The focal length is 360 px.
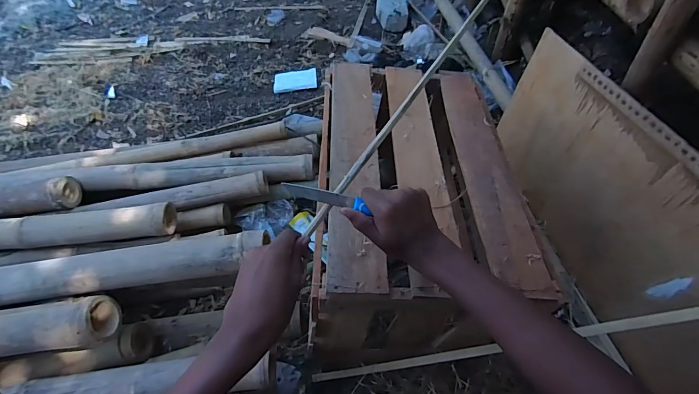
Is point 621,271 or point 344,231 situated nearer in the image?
point 344,231

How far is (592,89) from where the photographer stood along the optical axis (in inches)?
29.80

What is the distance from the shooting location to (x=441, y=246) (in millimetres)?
435

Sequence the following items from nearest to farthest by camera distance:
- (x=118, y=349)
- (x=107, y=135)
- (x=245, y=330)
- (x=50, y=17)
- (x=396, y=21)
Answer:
(x=245, y=330) → (x=118, y=349) → (x=107, y=135) → (x=396, y=21) → (x=50, y=17)

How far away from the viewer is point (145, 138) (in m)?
1.358

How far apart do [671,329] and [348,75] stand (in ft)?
2.541

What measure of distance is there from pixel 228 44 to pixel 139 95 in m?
0.467

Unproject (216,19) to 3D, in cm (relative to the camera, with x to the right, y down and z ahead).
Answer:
(-70.3, -93.7, 190.8)

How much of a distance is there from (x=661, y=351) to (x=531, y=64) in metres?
0.697

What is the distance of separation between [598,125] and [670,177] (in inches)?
7.20

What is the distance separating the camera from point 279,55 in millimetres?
1626

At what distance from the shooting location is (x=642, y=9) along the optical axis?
0.674 metres

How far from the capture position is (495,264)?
0.535m

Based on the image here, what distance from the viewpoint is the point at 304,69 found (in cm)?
154.3

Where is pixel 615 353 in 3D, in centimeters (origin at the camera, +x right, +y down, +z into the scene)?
(52.6, 30.9, 71.5)

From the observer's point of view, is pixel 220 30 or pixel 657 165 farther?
pixel 220 30

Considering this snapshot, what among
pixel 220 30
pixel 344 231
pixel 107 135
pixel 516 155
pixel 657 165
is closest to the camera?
pixel 344 231

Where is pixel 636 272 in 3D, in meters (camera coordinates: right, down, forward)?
(0.543, 0.143, 0.684)

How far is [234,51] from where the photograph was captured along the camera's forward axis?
5.519 ft

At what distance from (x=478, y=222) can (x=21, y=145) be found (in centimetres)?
164.7

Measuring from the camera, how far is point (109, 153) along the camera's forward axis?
1171 mm

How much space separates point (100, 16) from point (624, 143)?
2.535 meters

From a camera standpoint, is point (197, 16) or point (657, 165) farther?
point (197, 16)
